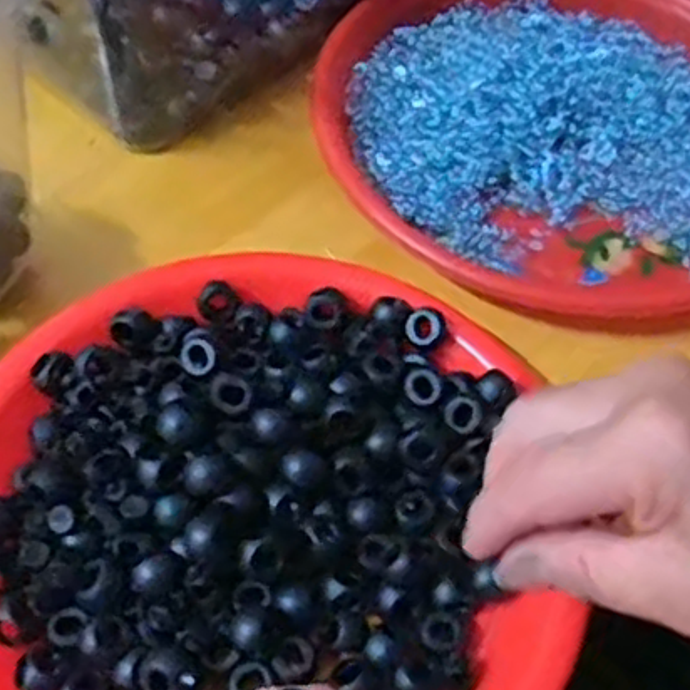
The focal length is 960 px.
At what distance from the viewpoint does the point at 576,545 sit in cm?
26.6

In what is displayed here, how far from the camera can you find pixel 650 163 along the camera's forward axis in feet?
1.561

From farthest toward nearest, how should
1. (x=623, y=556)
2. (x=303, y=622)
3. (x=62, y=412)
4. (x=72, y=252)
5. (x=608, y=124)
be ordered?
(x=608, y=124) → (x=72, y=252) → (x=62, y=412) → (x=303, y=622) → (x=623, y=556)

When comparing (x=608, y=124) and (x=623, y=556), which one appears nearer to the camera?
(x=623, y=556)

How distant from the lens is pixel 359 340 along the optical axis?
387 mm

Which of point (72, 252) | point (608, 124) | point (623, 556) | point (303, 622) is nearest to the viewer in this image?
point (623, 556)

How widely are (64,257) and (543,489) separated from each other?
0.875 feet

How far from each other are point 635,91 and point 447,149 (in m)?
0.114

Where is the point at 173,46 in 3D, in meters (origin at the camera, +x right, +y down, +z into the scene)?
(-0.084, -0.145, 0.478)

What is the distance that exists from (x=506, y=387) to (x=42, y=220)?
22.8 cm

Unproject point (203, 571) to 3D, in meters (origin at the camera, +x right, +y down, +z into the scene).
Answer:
(-0.048, 0.076, 0.319)

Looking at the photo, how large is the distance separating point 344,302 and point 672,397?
17.9cm

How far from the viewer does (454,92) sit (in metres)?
0.477

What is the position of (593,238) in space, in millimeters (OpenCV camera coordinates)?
(117, -50, 455)

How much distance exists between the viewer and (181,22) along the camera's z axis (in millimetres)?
479

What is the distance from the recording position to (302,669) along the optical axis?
31.6cm

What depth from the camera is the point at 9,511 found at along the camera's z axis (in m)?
0.331

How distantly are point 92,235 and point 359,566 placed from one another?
0.205 m

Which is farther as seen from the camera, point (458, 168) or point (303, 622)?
point (458, 168)

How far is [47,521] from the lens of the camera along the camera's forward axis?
327 millimetres

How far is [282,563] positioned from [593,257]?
0.216 m

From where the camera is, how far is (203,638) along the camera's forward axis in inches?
12.37

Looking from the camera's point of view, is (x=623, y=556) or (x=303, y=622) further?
(x=303, y=622)
